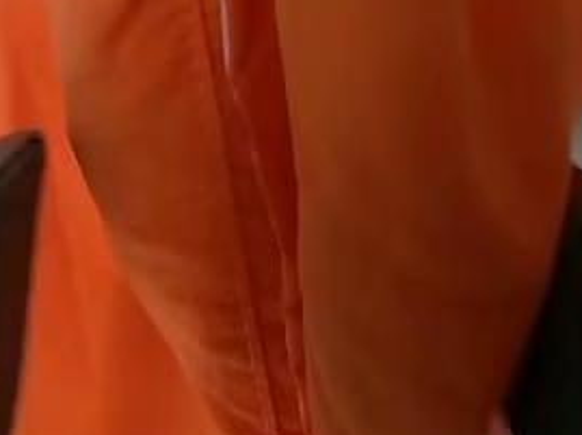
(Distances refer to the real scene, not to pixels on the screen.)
point (407, 243) distance from point (442, 236): 0.003 metres
point (1, 423) distance to camera: 0.084 metres
distance from camera to point (407, 243): 0.074 metres
point (442, 236) camera distance: 0.074 metres
